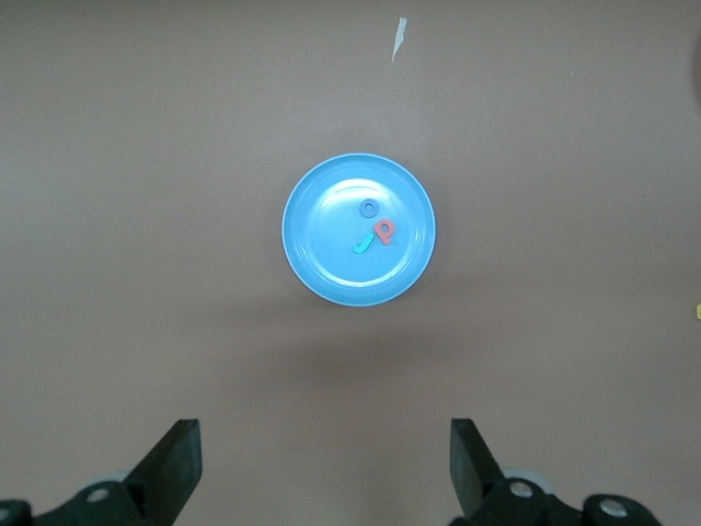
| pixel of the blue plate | (322, 247) |
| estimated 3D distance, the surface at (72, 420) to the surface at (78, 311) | 6.4 in. |
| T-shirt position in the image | T-shirt not found. |
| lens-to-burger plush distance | No burger plush in view. |
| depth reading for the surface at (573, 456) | 24.3 in. |
